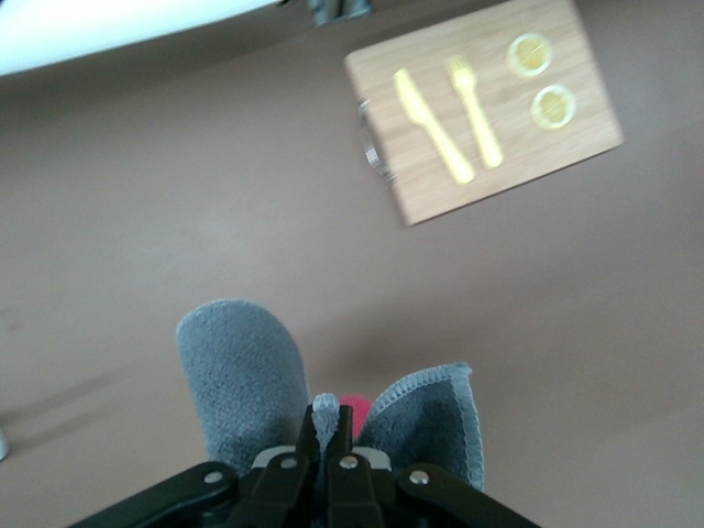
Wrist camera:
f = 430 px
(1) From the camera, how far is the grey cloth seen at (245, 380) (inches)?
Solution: 6.8 in
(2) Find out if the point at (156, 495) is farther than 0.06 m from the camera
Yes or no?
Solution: yes
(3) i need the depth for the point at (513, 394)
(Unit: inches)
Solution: 23.6 in
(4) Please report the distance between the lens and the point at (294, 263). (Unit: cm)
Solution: 56.3 cm
